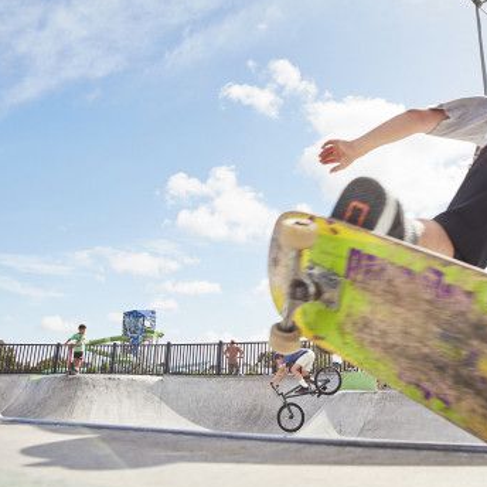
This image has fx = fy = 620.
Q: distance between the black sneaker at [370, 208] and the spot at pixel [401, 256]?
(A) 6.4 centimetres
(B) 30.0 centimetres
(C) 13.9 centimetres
(C)
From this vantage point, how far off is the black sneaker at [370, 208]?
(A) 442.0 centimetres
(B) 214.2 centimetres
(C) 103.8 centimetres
(C)
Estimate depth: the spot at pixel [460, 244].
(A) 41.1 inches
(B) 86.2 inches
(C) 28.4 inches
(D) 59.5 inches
(A)
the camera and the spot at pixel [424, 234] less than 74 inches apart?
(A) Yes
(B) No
(A)
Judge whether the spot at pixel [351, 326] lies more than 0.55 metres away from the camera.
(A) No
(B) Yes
(B)
